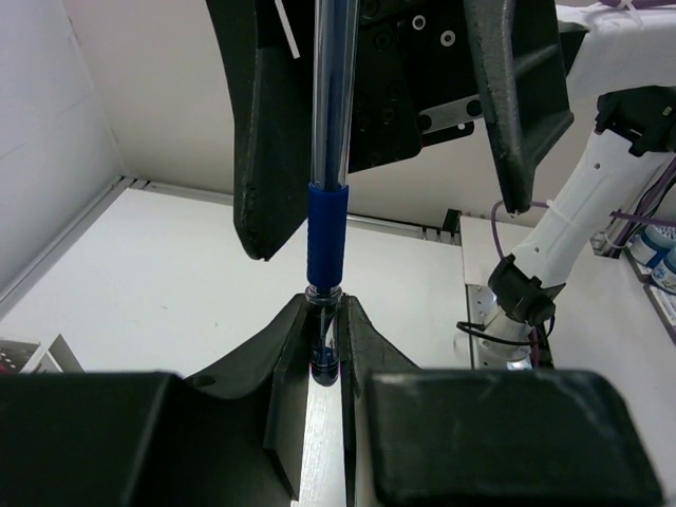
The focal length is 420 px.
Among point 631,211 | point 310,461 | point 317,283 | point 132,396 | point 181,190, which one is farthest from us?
point 181,190

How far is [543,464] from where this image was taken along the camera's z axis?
0.030m

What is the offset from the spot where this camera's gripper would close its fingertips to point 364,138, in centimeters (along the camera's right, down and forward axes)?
(1.6, -6.5, 1.8)

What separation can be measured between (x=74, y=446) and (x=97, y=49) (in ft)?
3.054

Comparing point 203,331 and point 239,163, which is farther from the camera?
point 203,331

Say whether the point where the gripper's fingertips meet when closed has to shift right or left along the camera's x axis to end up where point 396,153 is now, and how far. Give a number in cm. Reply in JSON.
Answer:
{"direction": "right", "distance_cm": 2.9}

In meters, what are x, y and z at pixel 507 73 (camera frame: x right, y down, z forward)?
(0.038, -0.042, 0.095)

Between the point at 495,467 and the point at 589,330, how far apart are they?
785 millimetres

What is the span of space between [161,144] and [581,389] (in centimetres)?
97.4

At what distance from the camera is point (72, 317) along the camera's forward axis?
0.622 m

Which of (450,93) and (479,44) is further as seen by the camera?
(450,93)

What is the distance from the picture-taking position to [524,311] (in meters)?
0.552

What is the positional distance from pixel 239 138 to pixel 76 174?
842 mm

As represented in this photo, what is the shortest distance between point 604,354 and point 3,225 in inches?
39.04

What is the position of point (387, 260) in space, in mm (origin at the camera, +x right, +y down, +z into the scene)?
(84, 12, 773)

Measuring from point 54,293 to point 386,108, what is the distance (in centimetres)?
69.0

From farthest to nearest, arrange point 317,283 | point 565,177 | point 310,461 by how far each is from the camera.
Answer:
1. point 565,177
2. point 310,461
3. point 317,283

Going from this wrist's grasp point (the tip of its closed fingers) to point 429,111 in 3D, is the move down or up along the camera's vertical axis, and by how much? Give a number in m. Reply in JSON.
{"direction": "up", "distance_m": 0.075}

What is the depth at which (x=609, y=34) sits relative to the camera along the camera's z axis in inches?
10.78

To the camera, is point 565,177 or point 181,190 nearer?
point 565,177

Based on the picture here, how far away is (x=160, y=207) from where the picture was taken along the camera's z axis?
2.696ft

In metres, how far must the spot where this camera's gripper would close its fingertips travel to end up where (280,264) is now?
0.601

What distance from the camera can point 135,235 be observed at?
2.495ft

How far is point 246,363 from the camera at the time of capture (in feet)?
0.279

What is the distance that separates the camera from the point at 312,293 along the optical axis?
0.125m

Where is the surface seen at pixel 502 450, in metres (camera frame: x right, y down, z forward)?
(0.012, 0.014, 0.030)

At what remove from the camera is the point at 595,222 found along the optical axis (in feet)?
1.548
